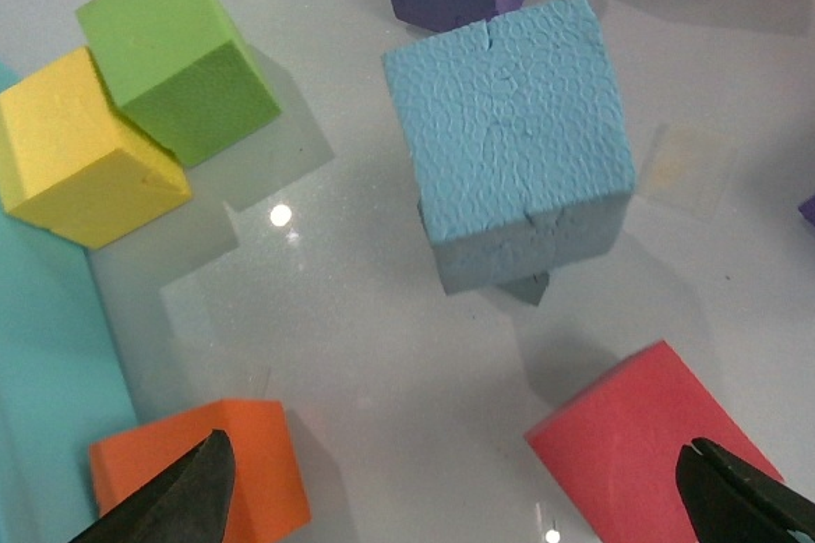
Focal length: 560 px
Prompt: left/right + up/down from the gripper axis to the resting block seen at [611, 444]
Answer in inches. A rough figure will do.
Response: 2 right, then 2 down

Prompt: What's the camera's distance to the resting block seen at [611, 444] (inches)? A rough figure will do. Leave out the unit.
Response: 7

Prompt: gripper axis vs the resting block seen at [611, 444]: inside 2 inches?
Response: No.

